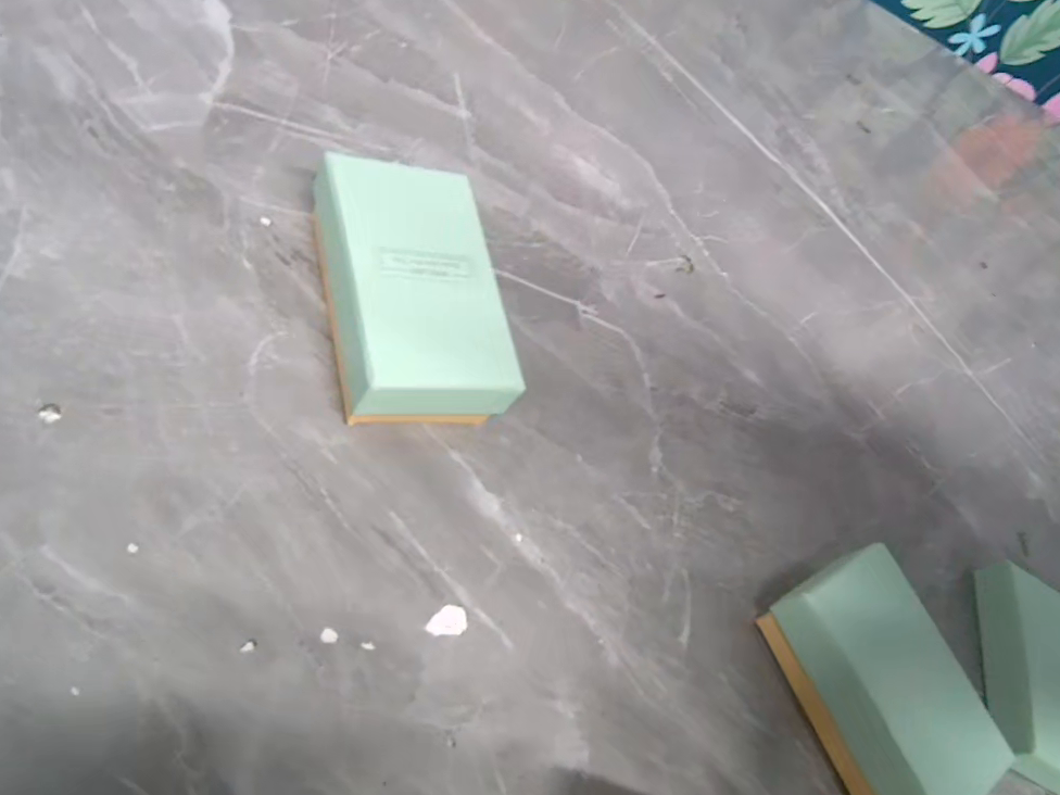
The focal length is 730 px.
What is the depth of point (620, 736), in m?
0.22
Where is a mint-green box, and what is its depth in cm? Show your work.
Pixel: (423, 338)
Opposite edges: (398, 164), (438, 421)
Apparent size = √((438 - 398)² + (421 - 164)²) = 260 px
Real size ≈ 7.9 cm
Depth = focal length · real size / apparent size = 730 · 7.9 / 260 = 22.2 cm
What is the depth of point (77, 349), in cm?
19.8
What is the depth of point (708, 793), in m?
0.22
